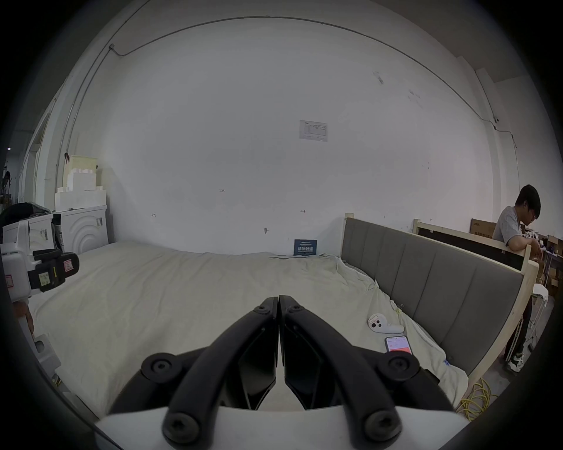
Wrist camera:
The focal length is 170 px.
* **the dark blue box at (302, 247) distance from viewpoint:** 127.1 centimeters
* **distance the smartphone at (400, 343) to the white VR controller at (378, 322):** 11.0 centimeters
